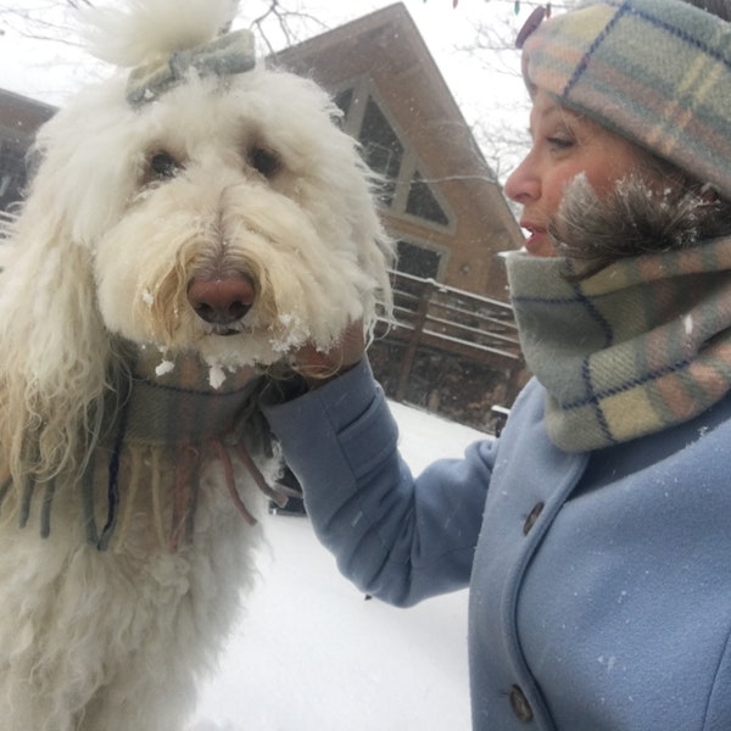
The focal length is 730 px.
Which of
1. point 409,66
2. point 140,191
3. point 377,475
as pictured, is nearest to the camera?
point 140,191

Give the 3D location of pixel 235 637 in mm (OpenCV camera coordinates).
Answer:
(-418, 877, 2361)

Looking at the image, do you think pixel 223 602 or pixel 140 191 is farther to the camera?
pixel 223 602

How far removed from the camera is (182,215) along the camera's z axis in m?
1.15

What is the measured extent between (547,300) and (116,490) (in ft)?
2.78

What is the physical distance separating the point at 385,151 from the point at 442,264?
2132mm

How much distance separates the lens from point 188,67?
128cm

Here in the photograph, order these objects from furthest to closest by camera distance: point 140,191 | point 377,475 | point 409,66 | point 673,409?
point 409,66
point 377,475
point 140,191
point 673,409

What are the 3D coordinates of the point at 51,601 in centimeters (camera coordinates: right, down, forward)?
(-59, 44, 137)

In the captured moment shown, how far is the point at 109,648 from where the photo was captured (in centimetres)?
142

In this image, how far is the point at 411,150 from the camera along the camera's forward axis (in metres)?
12.4

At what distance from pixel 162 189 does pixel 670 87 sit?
0.80 metres

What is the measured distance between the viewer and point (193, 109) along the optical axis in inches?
50.7

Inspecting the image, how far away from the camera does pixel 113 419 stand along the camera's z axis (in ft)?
4.54

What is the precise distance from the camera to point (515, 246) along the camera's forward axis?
12.2 metres

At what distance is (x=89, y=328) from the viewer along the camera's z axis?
4.34 ft

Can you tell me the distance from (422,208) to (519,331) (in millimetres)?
11824

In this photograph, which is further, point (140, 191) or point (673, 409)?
point (140, 191)

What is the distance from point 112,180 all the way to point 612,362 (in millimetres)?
874

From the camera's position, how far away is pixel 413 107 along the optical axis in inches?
482

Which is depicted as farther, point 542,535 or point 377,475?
point 377,475

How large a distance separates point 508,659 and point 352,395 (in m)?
0.57

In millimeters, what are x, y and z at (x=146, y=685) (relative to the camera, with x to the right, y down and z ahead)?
(-444, 650, 1490)
